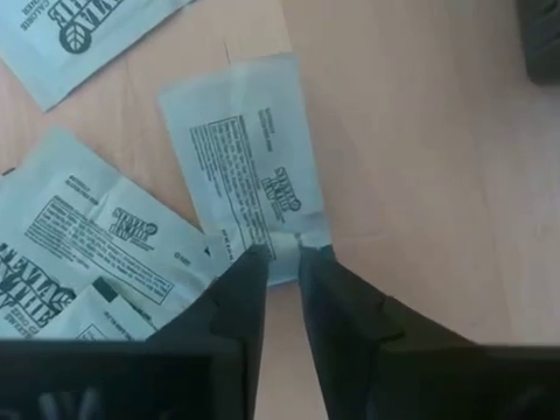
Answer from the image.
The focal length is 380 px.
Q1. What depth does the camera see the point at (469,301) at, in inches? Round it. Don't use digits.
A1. Five inches

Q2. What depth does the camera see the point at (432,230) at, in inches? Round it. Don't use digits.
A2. Four inches

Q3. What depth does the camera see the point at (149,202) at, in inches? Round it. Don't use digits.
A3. Four inches

